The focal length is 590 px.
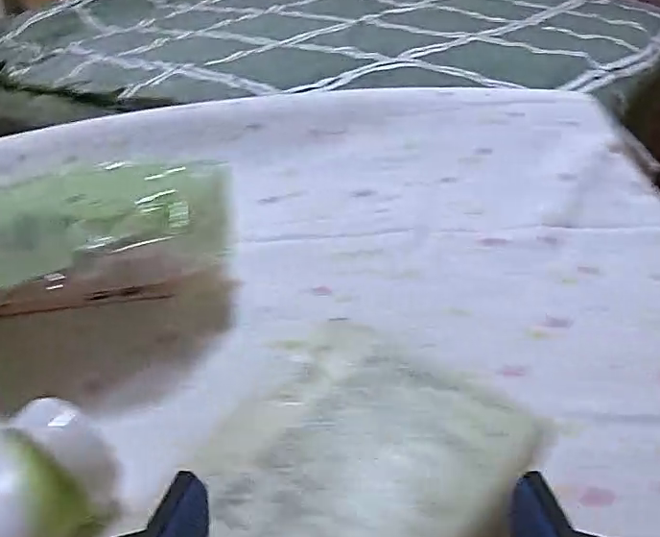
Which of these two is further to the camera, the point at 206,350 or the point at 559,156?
the point at 559,156

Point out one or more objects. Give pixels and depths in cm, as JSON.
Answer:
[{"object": "white dotted cloth", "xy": [439, 208], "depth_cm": 31.8}, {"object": "green-quilted bed", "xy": [325, 26], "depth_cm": 148.4}, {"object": "flat pale-green packet", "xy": [363, 506], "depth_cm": 14.4}]

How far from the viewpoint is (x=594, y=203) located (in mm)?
313

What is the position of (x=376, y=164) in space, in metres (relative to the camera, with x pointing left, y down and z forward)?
(-0.028, -0.063, 0.354)

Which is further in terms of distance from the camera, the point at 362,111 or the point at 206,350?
the point at 362,111

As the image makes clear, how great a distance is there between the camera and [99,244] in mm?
222

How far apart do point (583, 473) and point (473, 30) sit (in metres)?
1.42

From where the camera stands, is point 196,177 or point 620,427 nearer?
point 620,427

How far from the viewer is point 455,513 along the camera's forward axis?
14.1cm

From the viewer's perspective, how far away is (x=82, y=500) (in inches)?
6.22

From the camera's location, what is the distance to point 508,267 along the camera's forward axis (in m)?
0.28

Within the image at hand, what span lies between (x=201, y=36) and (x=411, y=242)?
4.611ft

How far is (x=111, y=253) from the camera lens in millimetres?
223

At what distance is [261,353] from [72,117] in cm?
116.0

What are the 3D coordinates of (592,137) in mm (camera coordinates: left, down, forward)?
(-172, -91, 359)

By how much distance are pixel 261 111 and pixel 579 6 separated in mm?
1749

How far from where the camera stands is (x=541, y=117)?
376mm

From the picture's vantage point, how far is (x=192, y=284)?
279 millimetres
